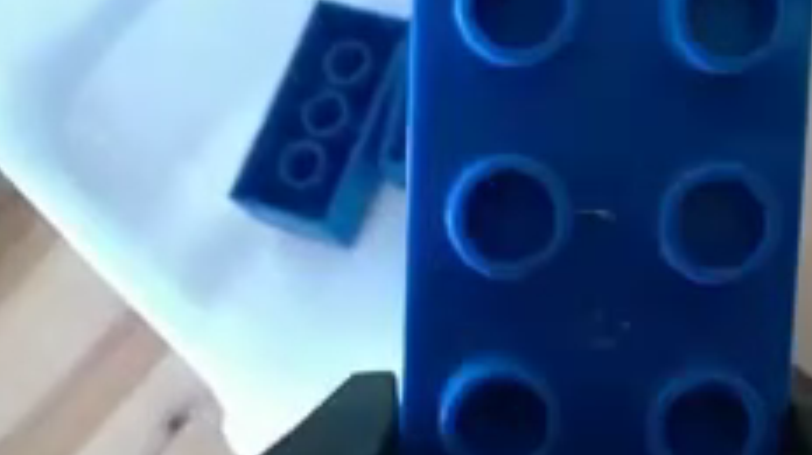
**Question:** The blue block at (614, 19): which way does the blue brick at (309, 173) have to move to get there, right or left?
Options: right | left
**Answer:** right

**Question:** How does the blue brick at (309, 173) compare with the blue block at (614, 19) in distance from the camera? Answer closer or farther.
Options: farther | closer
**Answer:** farther

